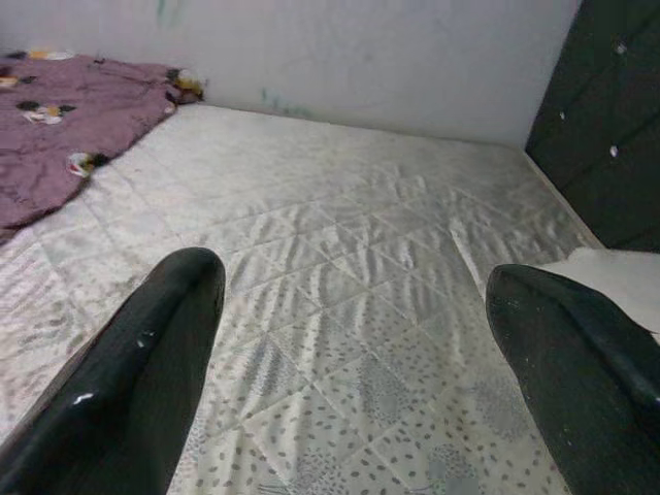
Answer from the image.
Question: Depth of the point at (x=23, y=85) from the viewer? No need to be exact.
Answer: 46 inches.

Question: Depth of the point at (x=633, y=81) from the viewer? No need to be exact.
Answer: 34 inches.

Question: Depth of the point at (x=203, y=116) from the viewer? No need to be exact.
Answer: 50 inches.

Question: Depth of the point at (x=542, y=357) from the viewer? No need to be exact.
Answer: 3 inches.

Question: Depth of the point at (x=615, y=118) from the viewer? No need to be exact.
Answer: 36 inches.

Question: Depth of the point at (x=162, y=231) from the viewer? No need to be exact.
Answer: 30 inches.

